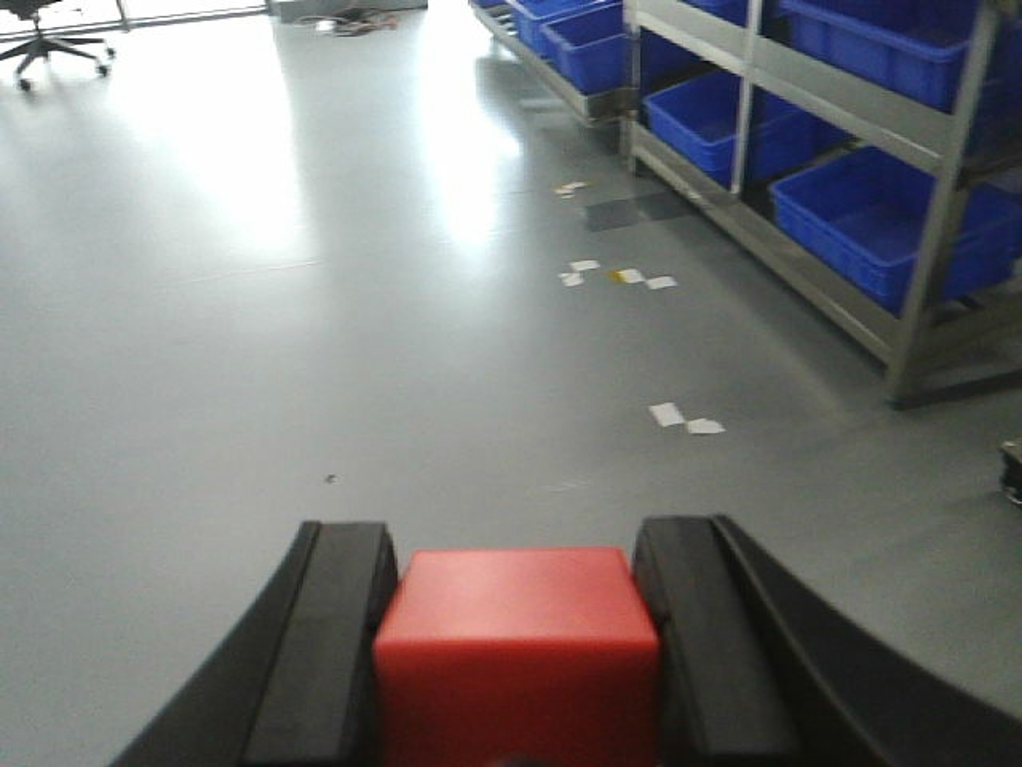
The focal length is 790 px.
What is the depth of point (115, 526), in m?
1.443
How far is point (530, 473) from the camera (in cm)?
150.5
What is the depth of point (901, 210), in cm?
188.8
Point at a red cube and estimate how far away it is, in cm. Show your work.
Location: (513, 651)
Edge pixels: (376, 657), (657, 657)
Apparent size = 657 - 376 = 281 px
Physical size: about 3.4 cm
Distance from the camera = focal length * physical size / apparent size = 790 * 3.4 / 281 = 9.6 cm
